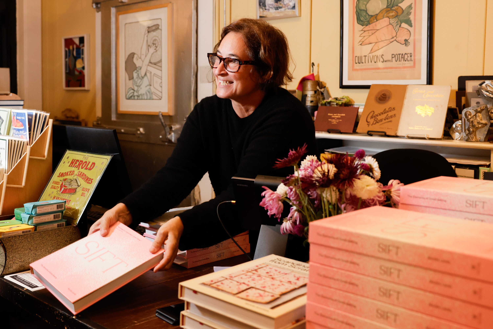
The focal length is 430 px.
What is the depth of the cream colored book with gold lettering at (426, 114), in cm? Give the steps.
Edge pixels: (396, 134), (449, 86)
Real span ≈ 39.5 cm
Apparent span = √((449 - 396)² + (134 - 86)²) = 72 px
Distance = focal length × real span / apparent span = 430 × 39.5 / 72 = 235.9 cm
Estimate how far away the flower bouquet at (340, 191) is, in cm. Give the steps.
Edge pixels: (259, 204), (378, 164)
Real span ≈ 24.6 cm
Apparent span = √((378 - 259)² + (204 - 164)²) = 126 px
Distance = focal length × real span / apparent span = 430 × 24.6 / 126 = 84.0 cm
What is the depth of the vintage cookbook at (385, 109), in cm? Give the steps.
Edge pixels: (386, 84), (376, 131)
Real span ≈ 28.6 cm
Apparent span = √((386 - 376)² + (131 - 84)²) = 48 px
Distance = focal length × real span / apparent span = 430 × 28.6 / 48 = 256.2 cm
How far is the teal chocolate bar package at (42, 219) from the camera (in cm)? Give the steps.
Edge pixels: (21, 219), (62, 217)
Real span ≈ 13.1 cm
Apparent span = √((62 - 21)² + (219 - 217)²) = 41 px
Distance = focal length × real span / apparent span = 430 × 13.1 / 41 = 137.4 cm
